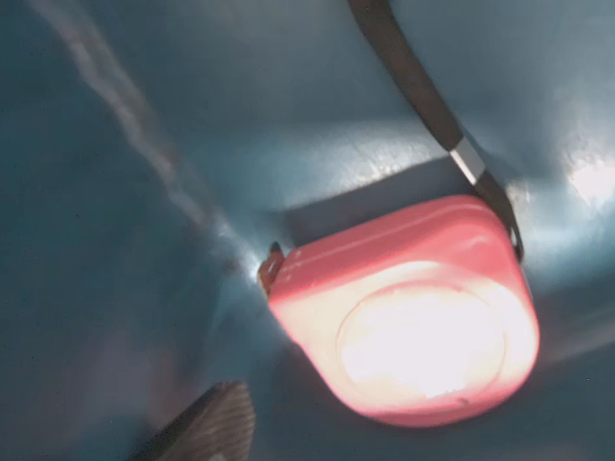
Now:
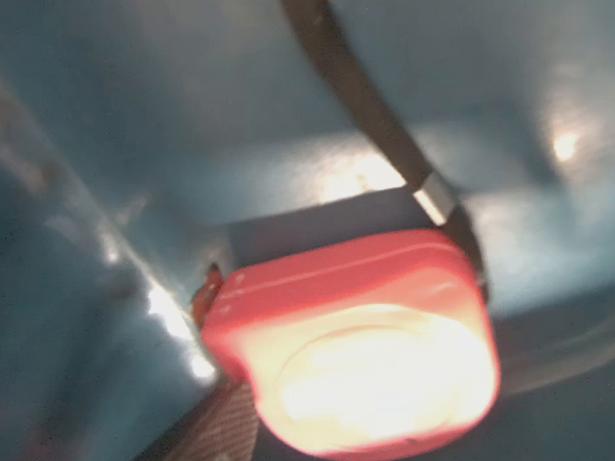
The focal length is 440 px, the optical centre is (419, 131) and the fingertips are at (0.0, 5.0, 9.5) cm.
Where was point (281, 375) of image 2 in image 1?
[338, 335]
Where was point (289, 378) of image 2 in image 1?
[346, 337]
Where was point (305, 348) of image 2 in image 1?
[357, 307]
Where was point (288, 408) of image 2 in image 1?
[347, 368]
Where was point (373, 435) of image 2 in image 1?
[428, 394]
